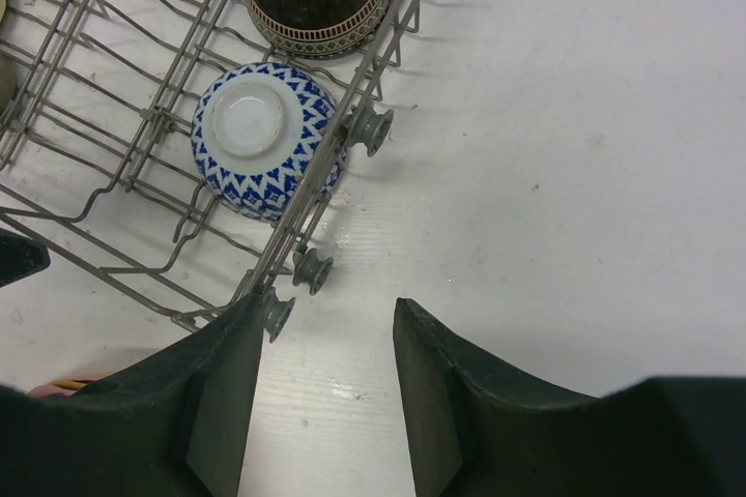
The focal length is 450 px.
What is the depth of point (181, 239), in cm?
35.6
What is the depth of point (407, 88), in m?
0.339
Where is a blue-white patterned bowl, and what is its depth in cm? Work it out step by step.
Pixel: (263, 111)
Opposite edges: (221, 198), (287, 65)
Span in pixels = sqrt((287 - 221)**2 + (198 - 65)**2) = 148 px
Physical span ~ 10.1 cm
Depth = focal length * physical span / span in pixels = 450 * 10.1 / 148 = 30.7 cm
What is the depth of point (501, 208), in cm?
32.4
